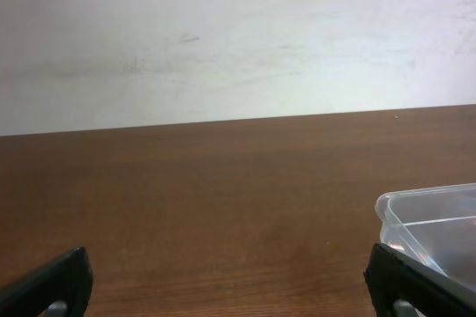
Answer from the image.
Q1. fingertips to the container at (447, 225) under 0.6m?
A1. yes

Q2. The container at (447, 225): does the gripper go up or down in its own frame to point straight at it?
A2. down

